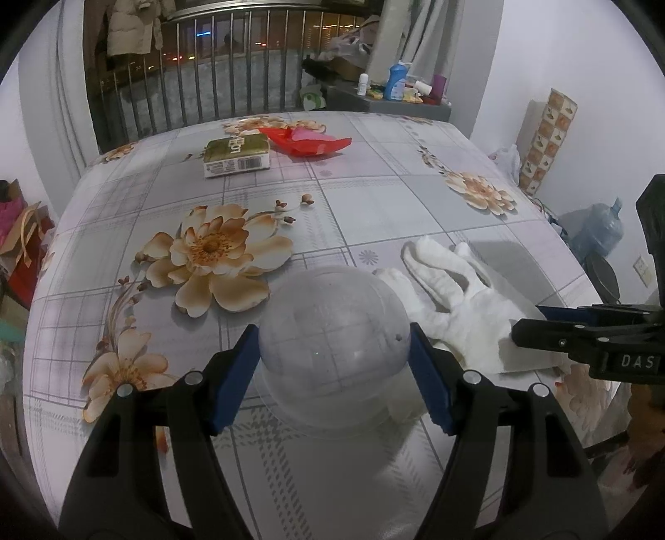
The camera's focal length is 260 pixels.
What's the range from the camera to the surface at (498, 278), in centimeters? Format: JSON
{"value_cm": 18.5}
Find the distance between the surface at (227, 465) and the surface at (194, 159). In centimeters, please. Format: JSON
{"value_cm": 33.6}
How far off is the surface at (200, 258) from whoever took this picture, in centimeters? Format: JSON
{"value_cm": 17.7}
